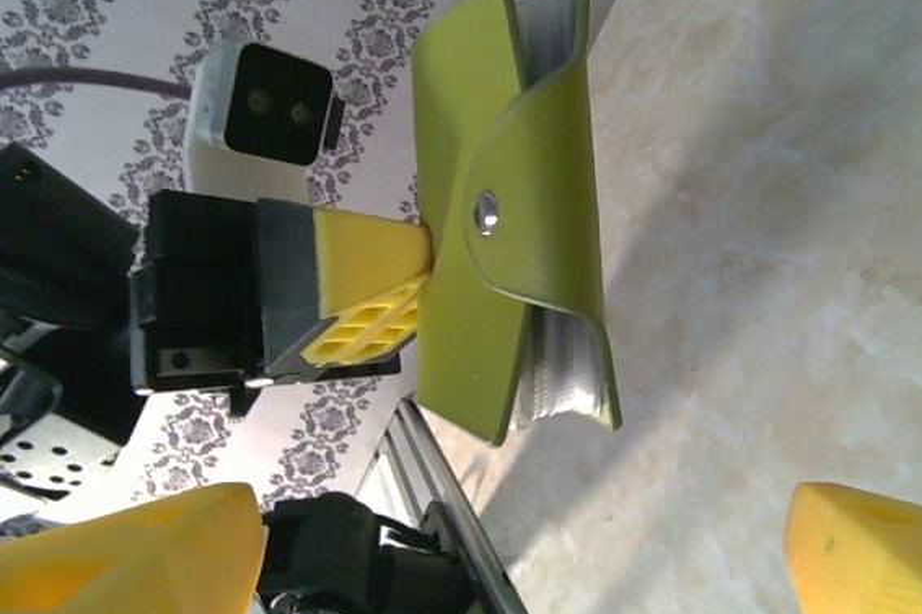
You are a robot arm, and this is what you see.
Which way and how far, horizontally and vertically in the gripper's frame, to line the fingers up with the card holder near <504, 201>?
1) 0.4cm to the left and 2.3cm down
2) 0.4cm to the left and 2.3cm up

2) 0.4cm to the left and 2.3cm up

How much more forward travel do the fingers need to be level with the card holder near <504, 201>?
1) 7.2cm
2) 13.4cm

1) 7.2cm

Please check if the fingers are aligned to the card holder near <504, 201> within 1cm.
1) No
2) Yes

1) No

